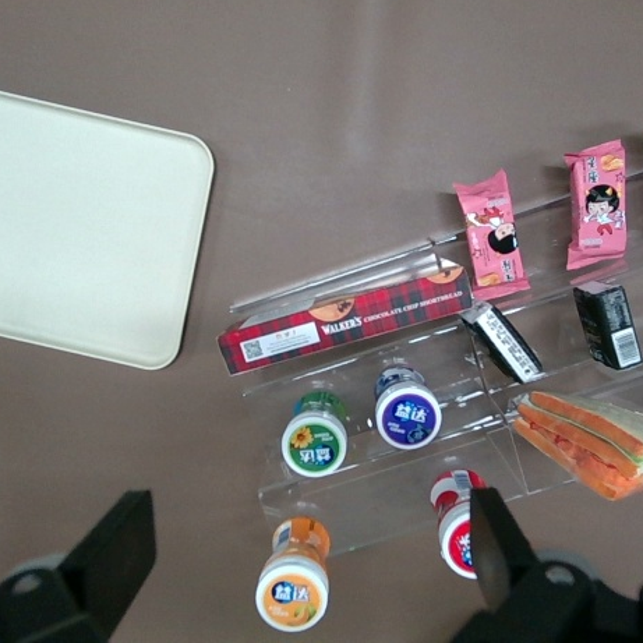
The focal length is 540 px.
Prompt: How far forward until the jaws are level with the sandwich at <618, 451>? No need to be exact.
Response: 21 centimeters.

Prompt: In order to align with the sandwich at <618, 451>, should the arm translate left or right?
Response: Right.

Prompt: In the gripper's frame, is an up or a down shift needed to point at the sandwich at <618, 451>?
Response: Down.

